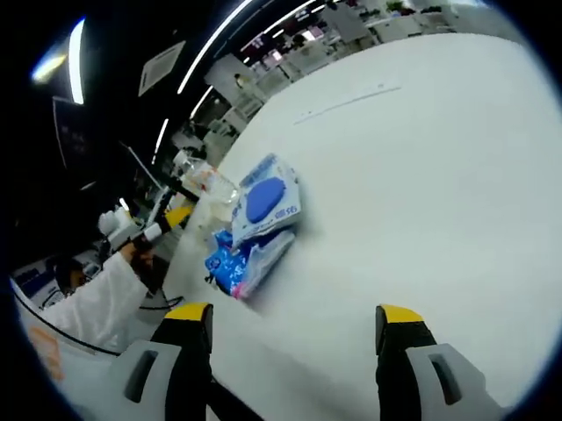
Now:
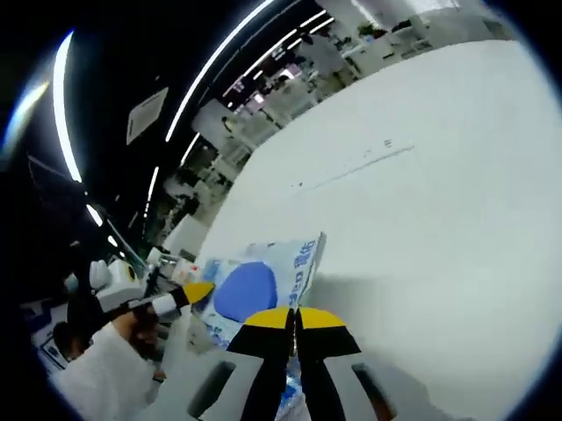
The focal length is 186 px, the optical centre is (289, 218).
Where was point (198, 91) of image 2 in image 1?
[216, 44]
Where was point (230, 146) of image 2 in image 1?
[243, 99]
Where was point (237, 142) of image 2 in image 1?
[250, 96]
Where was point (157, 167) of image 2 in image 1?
[167, 120]
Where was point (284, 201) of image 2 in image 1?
[294, 124]
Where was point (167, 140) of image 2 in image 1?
[179, 92]
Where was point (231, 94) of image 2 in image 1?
[249, 49]
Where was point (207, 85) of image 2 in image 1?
[225, 39]
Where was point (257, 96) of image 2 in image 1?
[275, 54]
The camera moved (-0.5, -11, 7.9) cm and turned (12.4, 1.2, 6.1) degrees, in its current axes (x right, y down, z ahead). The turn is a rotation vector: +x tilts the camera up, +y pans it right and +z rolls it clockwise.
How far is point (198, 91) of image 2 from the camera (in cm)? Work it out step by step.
In image 1: (216, 44)
Lens distortion: too large to triangulate
Depth by eye ≈ 351.1 cm
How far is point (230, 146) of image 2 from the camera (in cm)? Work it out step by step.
In image 1: (243, 99)
Lens distortion: too large to triangulate
Depth by eye ≈ 354.9 cm
